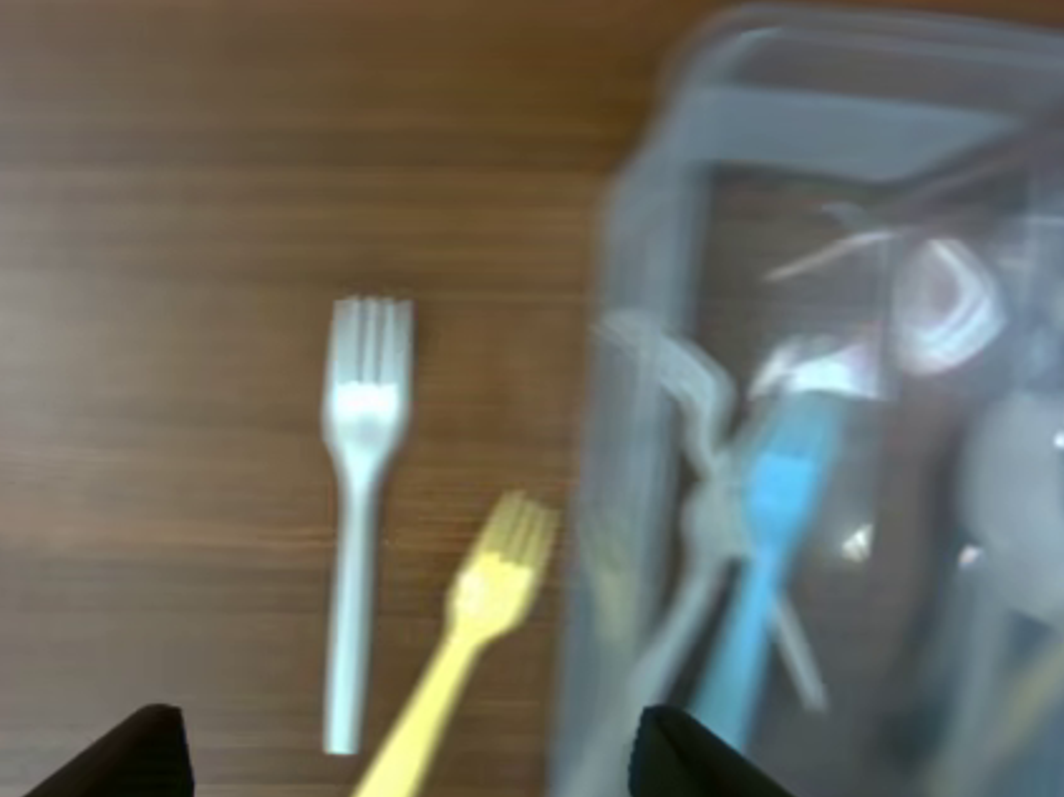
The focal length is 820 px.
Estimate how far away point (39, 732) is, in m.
0.298
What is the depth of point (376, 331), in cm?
29.3
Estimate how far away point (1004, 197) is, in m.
0.299
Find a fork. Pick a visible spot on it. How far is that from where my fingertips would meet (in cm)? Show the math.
Where the fingertips would meet: pixel (411, 743), depth ≈ 9.5 cm
Fork: pixel (371, 336), depth ≈ 29.3 cm
Forward = object depth - fingertip depth = 29.3 - 9.5 = 19.8 cm
Right of the fingertips ≈ -1.6 cm
Down from the fingertips ≈ -7.6 cm
Total distance = sqrt(forward^2 + right^2 + down^2) = sqrt(19.8^2 + (-1.6)^2 + (-7.6)^2) = 21.3 cm
